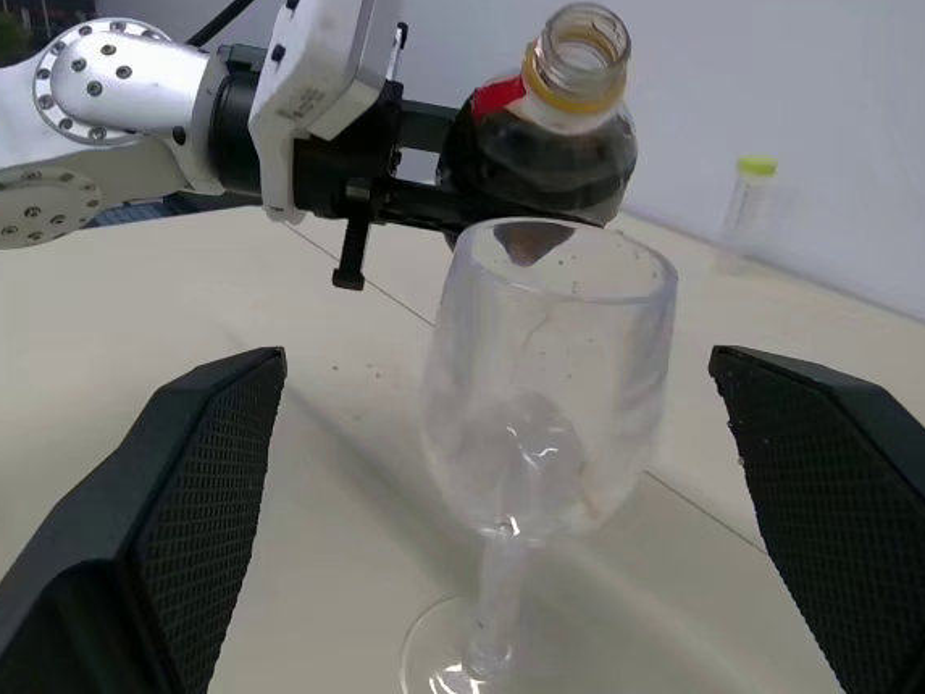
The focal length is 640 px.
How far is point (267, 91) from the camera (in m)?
0.189
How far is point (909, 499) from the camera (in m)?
0.061
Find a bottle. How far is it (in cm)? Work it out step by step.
Pixel: (541, 137)
Endpoints: (527, 205), (576, 3)
Apparent size = √((576 − 527)² + (205 − 3)²) = 208 px
Physical size ≈ 6.5 cm
Distance = focal length × physical size / apparent size = 640 × 6.5 / 208 = 20.0 cm
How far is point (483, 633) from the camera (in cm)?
25.3
